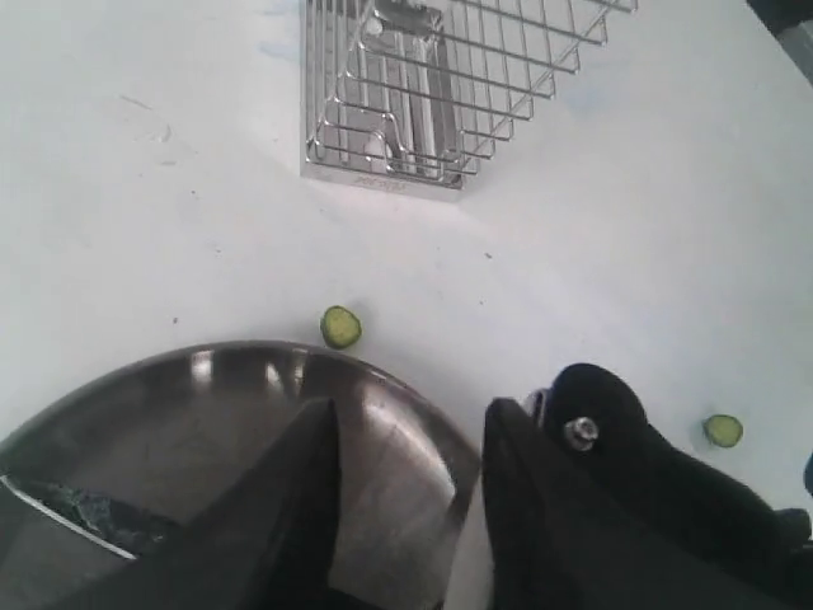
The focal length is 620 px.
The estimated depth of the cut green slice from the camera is 31.5 centimeters.
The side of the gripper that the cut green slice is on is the left.
